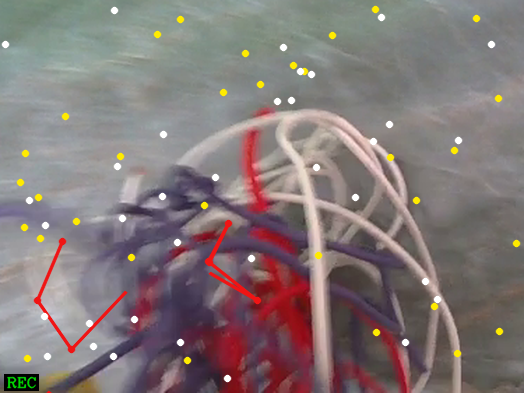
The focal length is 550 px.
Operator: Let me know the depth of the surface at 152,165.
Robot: The surface at 152,165 sits about 17.5 cm away.
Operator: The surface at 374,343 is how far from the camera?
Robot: Around 14.4 cm.
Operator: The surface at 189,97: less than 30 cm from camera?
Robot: yes
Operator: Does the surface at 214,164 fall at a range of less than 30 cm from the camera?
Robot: yes
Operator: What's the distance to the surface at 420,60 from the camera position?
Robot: Depth: 14.6 cm.
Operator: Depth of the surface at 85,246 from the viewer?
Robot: Maybe 18.2 cm.
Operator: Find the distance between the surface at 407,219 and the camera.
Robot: 14.4 cm or so.
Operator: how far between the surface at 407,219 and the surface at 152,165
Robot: 8.1 cm
